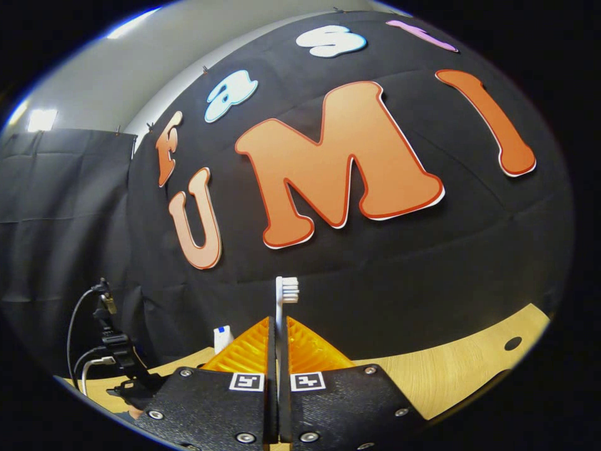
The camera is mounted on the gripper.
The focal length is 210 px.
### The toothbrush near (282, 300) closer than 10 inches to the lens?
yes

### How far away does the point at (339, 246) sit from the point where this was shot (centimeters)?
about 34.8 centimeters

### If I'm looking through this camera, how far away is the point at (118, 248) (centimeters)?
about 62.0 centimeters

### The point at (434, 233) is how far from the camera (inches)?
about 10.8 inches

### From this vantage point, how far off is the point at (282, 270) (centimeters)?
about 40.7 centimeters

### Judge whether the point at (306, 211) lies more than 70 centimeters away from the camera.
no

